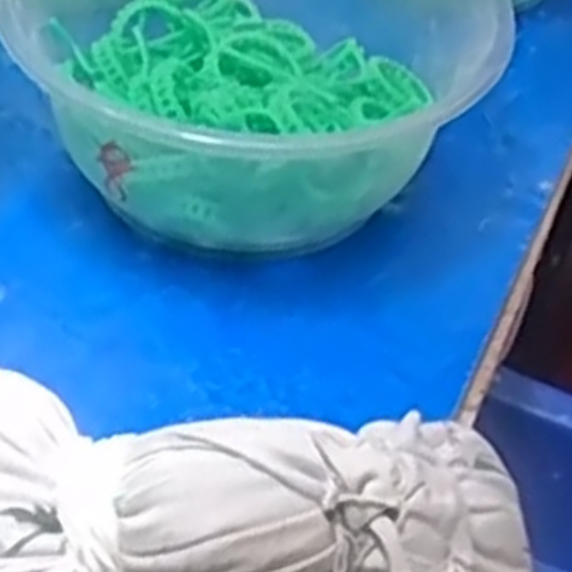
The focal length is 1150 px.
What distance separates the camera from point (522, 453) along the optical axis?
38.3 centimetres

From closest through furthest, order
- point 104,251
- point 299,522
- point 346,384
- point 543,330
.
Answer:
point 299,522, point 346,384, point 104,251, point 543,330

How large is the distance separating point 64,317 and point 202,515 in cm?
10.0

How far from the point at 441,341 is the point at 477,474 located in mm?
67

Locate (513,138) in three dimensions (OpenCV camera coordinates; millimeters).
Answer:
(72, -47, 361)

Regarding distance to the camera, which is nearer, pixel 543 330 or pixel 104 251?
pixel 104 251

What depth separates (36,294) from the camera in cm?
30.2

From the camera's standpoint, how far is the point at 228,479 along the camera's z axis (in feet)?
0.696

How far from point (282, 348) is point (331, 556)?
0.086 m

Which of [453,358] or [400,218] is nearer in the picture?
[453,358]

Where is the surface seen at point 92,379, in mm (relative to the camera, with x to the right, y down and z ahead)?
(-47, 22, 281)

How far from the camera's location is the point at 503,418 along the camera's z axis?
1.240ft

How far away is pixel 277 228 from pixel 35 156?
0.273ft

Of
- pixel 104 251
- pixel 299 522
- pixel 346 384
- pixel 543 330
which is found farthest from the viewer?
pixel 543 330

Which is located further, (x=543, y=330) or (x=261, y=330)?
(x=543, y=330)

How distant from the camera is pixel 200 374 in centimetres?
28.5

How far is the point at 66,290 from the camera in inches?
11.93

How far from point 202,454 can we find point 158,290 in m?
0.096

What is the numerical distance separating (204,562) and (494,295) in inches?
5.25

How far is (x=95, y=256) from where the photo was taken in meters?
0.313

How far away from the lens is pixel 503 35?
0.960ft

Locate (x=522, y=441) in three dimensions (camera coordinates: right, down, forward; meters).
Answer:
(0.076, 0.050, 0.380)

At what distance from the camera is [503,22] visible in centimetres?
29.6
